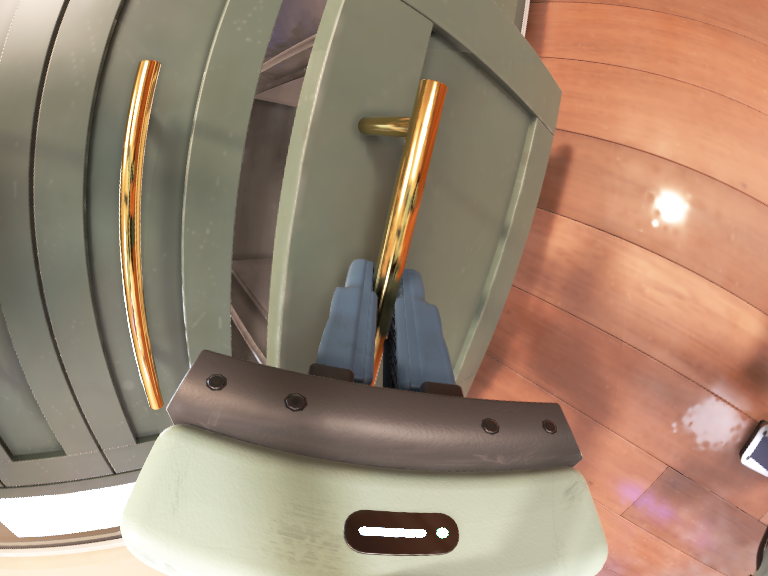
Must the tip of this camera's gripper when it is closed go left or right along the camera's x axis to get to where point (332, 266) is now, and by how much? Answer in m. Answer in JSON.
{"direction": "left", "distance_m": 0.026}

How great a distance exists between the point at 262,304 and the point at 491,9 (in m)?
0.483

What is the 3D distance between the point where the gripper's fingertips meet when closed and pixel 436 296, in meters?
0.112

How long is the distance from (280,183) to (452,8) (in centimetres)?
56.4

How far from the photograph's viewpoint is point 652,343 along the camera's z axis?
325mm

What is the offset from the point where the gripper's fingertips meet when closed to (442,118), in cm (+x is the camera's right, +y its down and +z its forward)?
(3.9, -11.0, 2.3)

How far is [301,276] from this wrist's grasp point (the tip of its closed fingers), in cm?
4.1

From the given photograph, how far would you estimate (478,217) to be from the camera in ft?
0.823

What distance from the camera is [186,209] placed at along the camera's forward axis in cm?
16.2

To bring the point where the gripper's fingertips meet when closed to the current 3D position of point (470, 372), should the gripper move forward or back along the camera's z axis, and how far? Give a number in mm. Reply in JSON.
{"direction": "forward", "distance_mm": 221}

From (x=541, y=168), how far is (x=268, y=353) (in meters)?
0.317

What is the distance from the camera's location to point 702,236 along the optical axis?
0.256 m

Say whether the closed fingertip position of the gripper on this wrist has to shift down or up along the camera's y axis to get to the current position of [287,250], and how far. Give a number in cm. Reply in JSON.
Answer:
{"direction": "up", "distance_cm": 1.8}

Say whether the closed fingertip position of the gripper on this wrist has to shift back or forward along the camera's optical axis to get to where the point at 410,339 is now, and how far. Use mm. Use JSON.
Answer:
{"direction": "back", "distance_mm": 53}

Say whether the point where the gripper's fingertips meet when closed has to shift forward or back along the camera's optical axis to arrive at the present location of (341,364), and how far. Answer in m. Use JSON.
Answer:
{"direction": "back", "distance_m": 0.071}

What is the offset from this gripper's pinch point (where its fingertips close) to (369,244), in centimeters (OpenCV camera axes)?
(-0.7, -2.5, 1.7)

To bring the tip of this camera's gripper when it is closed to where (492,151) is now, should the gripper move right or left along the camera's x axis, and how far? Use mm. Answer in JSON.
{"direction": "right", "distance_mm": 92}

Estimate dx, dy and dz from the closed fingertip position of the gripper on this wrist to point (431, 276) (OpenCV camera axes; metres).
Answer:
(0.038, -0.009, 0.085)

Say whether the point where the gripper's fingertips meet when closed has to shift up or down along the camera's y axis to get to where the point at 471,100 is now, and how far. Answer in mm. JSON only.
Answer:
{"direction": "up", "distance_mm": 135}

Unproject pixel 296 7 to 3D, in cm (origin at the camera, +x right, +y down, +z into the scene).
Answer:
(-7.6, -24.5, 18.0)
